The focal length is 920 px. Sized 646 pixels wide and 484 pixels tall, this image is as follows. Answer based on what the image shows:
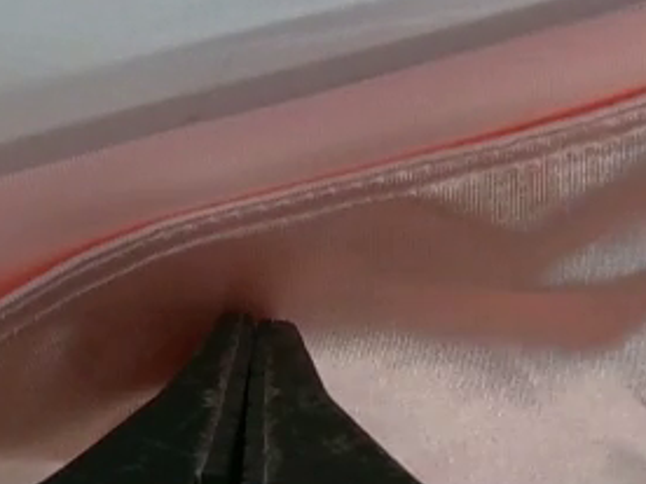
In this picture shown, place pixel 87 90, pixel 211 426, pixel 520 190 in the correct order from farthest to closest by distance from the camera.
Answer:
1. pixel 520 190
2. pixel 87 90
3. pixel 211 426

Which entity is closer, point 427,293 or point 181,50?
point 181,50

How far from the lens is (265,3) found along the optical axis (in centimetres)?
12.9

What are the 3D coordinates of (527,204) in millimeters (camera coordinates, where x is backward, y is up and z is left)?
(-157, 6, -35)

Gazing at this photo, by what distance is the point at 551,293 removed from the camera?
0.17 m

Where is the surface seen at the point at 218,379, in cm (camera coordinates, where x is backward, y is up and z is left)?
(-11.2, -1.7, 1.3)

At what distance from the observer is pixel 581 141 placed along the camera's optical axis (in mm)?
155

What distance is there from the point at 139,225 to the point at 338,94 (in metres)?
0.04

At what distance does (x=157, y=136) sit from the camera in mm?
132

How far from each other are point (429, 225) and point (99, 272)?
55 mm

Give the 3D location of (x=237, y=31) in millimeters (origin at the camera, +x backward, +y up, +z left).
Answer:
(-130, 30, 12)

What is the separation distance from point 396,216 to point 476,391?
0.05 metres

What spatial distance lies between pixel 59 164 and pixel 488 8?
0.07 m

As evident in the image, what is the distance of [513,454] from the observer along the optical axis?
19.2 centimetres

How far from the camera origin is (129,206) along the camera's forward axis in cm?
13.7

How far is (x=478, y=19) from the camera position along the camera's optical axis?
140 millimetres

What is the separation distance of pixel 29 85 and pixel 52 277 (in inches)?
1.18

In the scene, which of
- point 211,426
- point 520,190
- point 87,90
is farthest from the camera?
point 520,190

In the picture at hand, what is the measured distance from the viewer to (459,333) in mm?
172

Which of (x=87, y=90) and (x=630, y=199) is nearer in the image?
(x=87, y=90)

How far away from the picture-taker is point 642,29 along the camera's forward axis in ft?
0.49

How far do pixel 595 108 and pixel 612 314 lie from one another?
0.05 m

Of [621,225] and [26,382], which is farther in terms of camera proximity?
[621,225]
